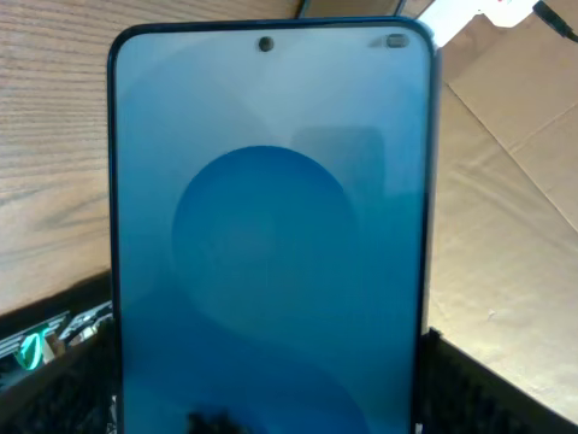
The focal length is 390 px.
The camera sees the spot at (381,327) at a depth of 85 millimetres.
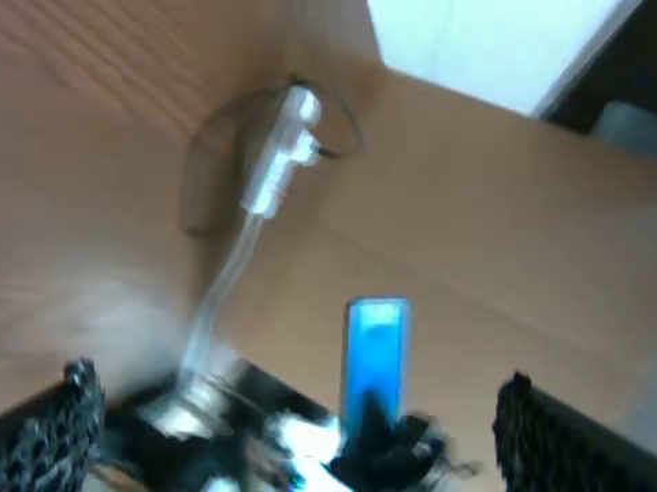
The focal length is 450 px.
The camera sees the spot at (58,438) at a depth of 79 millimetres.
